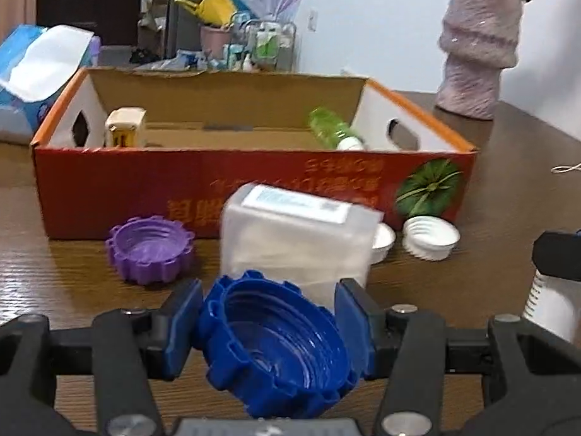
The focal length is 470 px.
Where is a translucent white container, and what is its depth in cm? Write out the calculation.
Pixel: (299, 242)
Opposite edges: (221, 217), (370, 266)
Span in pixels = sqrt((370 - 221)^2 + (266 - 217)^2) = 157 px
Physical span ≈ 8.5 cm
Depth = focal length * physical span / span in pixels = 470 * 8.5 / 157 = 25.4 cm
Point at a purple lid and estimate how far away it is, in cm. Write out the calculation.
Pixel: (151, 248)
Opposite edges: (106, 253), (194, 247)
Span in pixels = sqrt((194 - 106)^2 + (253 - 247)^2) = 88 px
Physical span ≈ 5.5 cm
Depth = focal length * physical span / span in pixels = 470 * 5.5 / 88 = 29.4 cm
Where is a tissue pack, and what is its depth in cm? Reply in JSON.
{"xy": [28, 81], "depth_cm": 42.8}
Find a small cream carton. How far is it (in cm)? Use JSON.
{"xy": [127, 129], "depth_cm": 41.4}
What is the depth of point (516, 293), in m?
0.30
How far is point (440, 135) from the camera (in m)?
0.40
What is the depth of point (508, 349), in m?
0.08
